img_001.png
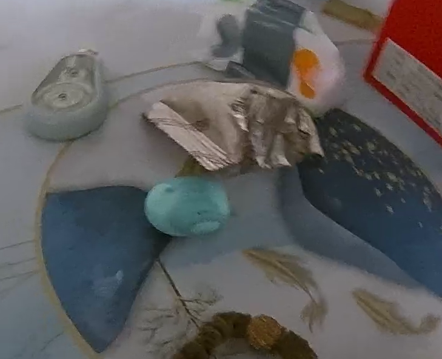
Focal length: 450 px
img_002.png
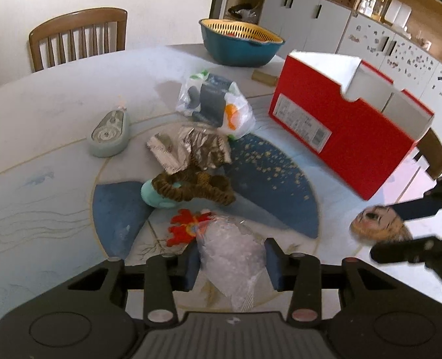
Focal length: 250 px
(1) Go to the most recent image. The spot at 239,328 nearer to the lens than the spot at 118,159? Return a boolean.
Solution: True
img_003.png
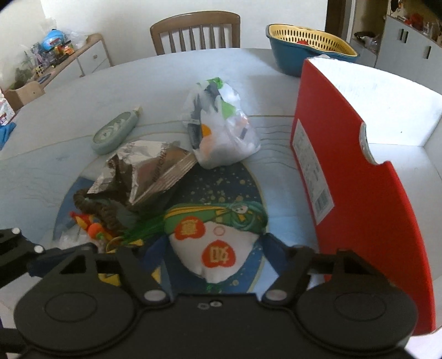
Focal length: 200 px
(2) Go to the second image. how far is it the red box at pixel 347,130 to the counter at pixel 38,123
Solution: 43.8 centimetres
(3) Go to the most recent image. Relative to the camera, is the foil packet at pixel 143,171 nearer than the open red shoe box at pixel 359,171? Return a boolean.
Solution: False
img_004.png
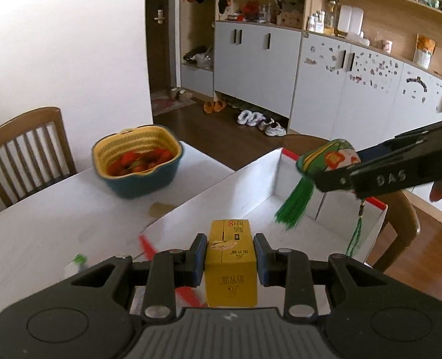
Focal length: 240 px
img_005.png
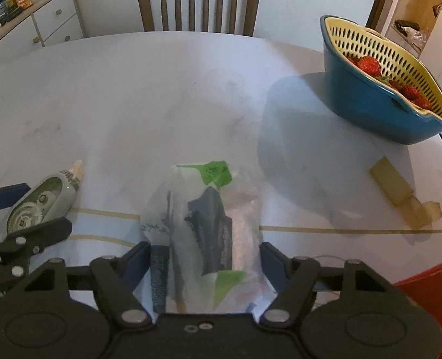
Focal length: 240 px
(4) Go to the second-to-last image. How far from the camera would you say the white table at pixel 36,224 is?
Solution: 39.6 centimetres
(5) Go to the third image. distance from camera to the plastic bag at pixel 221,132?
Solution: 19.1 centimetres
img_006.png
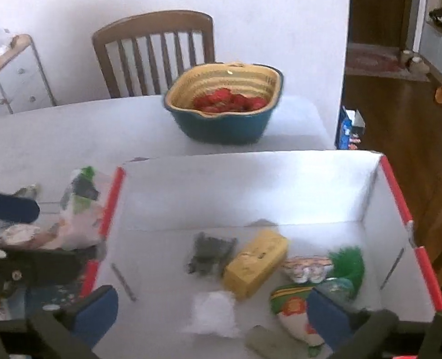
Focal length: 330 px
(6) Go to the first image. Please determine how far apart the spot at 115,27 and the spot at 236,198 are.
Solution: 21.1 centimetres
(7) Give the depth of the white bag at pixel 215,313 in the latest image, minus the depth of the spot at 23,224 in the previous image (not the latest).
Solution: 16.9 centimetres
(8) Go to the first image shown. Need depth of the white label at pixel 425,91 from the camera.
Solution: 33.0 centimetres
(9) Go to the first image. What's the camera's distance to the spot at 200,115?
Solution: 24.3 centimetres
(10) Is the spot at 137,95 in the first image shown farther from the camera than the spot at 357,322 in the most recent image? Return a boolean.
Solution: True
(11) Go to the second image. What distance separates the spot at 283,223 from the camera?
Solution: 24.8 centimetres
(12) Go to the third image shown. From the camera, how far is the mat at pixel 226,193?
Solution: 20.3 centimetres
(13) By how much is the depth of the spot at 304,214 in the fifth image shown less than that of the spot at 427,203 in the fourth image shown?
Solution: 124.8 centimetres
